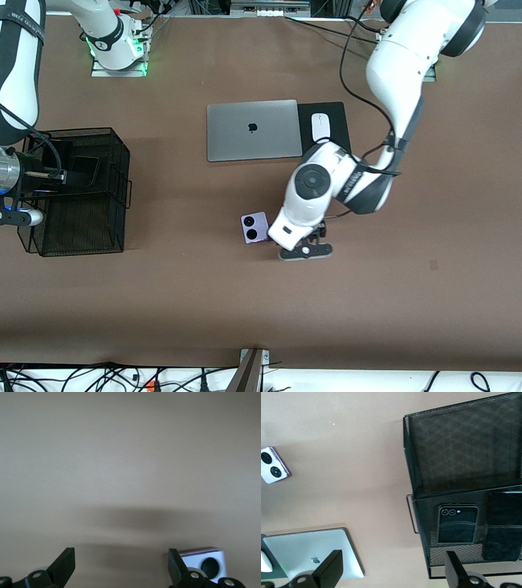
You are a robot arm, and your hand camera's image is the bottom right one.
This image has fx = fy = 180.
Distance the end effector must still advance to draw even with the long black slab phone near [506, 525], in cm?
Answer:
16
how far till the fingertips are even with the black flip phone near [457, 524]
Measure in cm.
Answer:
16
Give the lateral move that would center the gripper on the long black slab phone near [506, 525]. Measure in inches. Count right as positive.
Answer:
+8
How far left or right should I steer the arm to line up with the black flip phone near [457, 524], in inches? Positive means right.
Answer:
+4
